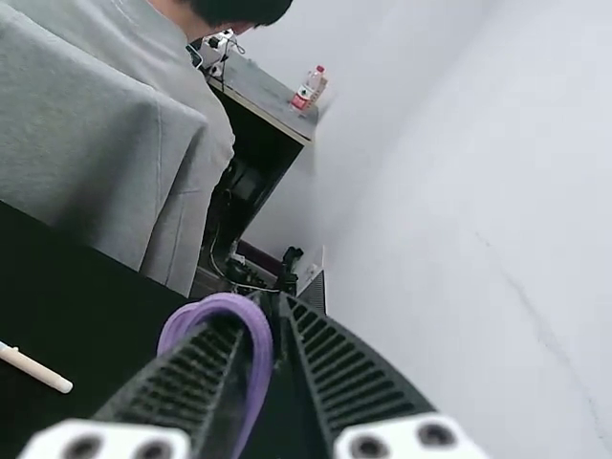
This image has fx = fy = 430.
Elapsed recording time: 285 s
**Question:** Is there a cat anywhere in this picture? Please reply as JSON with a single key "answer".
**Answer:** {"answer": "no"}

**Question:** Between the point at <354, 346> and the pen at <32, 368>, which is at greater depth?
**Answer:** The pen at <32, 368>

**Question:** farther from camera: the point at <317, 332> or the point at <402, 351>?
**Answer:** The point at <402, 351>

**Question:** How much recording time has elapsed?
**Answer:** 285 s

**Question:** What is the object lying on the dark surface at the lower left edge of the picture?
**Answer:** It is a pale, slim stick-like object that looks like a pen or marker.

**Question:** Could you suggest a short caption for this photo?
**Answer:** Gripper holding a purple loop near a seated person

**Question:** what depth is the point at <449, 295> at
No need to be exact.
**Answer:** About 859 mm

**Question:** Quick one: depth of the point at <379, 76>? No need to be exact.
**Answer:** About 1758 mm

